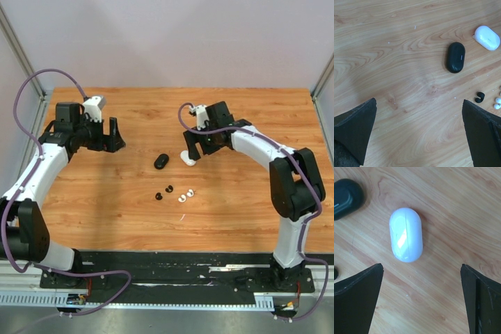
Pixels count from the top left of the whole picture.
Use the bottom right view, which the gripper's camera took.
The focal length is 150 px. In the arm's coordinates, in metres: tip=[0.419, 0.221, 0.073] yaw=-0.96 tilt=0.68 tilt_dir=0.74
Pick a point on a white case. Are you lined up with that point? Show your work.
White case: at (406, 239)
Spot straight below the gripper: (426, 254)
Gap right in the picture: about -0.021 m
Gap up in the picture: about 0.024 m
Picture right, in the arm's axes = (cos(yaw), sin(yaw)) = (cos(-0.96), sin(-0.96)) = (0.574, -0.819)
Picture up, in the arm's axes = (-sin(yaw), cos(yaw)) = (0.819, 0.574)
Move = gap right * picture right + gap up * picture up = -0.021 * (0.574, -0.819) + 0.024 * (0.819, 0.574) = (0.008, 0.031) m
Target = tip + move = (0.419, 0.221) + (0.008, 0.031) = (0.427, 0.252) m
Distance to move = sqrt(0.008^2 + 0.031^2) = 0.032 m
Lined up (within 0.02 m)? 0.032 >= 0.02, so no
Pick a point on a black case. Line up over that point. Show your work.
Black case: at (339, 199)
Spot straight below the gripper: (426, 254)
Gap right in the picture: about -0.100 m
Gap up in the picture: about 0.073 m
Picture right, in the arm's axes = (cos(yaw), sin(yaw)) = (cos(-0.96), sin(-0.96)) = (0.574, -0.819)
Picture up, in the arm's axes = (-sin(yaw), cos(yaw)) = (0.819, 0.574)
Move = gap right * picture right + gap up * picture up = -0.100 * (0.574, -0.819) + 0.073 * (0.819, 0.574) = (0.002, 0.124) m
Target = tip + move = (0.419, 0.221) + (0.002, 0.124) = (0.421, 0.345) m
Distance to move = sqrt(0.002^2 + 0.124^2) = 0.124 m
Lined up before moving (within 0.02 m)? 0.124 >= 0.02, so no
